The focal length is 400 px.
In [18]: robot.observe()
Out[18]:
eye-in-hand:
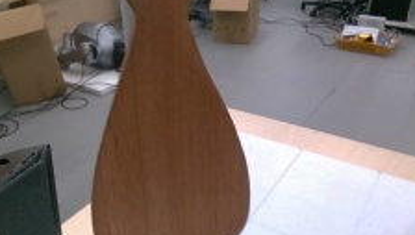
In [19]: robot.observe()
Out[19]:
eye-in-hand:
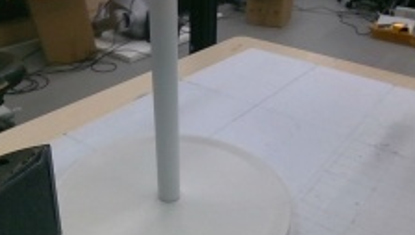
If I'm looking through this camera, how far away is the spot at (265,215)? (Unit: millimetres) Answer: roughly 329 mm
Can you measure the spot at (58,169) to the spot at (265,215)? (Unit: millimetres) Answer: roughly 210 mm
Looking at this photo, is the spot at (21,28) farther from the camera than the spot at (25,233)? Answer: yes
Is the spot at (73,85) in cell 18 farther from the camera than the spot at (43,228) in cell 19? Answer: yes
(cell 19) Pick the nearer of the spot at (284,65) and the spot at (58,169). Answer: the spot at (58,169)
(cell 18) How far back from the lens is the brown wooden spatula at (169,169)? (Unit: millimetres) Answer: roughly 168 mm
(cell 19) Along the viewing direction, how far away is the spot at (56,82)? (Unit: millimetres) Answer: roughly 2122 mm
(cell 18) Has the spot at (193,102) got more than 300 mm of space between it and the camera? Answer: no
